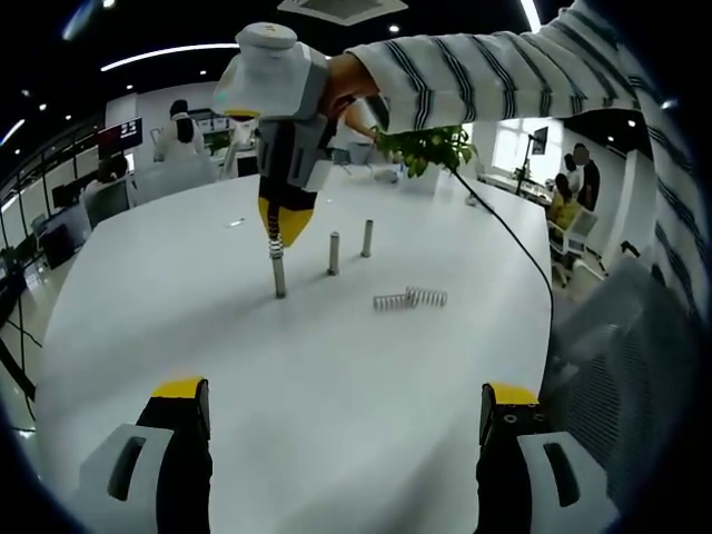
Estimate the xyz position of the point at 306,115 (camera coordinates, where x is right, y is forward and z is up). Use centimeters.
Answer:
(-3.2, 14.0, 11.8)

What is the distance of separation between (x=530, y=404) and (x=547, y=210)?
2981 mm

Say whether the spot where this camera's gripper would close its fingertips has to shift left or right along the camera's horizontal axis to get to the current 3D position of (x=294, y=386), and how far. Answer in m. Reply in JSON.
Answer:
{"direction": "left", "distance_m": 0.050}

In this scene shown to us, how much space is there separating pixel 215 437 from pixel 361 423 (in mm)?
114

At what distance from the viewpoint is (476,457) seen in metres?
0.122

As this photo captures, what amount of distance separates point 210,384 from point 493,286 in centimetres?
39.3

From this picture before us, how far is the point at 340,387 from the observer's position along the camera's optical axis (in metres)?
0.180

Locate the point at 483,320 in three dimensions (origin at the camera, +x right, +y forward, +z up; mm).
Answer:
(165, 257, -55)

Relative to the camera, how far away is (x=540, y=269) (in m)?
0.392

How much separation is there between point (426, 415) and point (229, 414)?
0.515 ft

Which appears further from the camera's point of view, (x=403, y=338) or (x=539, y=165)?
(x=539, y=165)

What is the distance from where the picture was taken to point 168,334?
19.8 centimetres

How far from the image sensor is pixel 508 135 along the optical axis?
3878 millimetres

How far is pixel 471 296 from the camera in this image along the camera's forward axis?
0.982 feet

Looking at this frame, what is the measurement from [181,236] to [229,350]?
0.355 m

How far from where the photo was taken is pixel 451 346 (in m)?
0.223

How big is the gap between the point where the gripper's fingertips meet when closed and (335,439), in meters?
0.066

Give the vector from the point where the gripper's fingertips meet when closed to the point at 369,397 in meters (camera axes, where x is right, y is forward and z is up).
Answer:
(0.012, 0.057, -0.039)

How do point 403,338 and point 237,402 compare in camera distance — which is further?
point 403,338

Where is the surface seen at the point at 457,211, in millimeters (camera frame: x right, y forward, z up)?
(336, 666, 204)

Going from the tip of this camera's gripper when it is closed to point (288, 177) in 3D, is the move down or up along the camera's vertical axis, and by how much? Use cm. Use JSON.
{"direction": "up", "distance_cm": 14.4}

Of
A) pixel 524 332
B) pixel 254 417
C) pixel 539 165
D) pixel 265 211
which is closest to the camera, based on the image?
pixel 254 417

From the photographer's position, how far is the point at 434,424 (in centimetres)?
15.2

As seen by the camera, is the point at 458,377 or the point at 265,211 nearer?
the point at 458,377

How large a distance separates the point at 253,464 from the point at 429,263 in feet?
1.171

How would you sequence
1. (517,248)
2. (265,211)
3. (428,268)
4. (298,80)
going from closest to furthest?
(298,80)
(265,211)
(428,268)
(517,248)

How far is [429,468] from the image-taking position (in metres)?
0.120
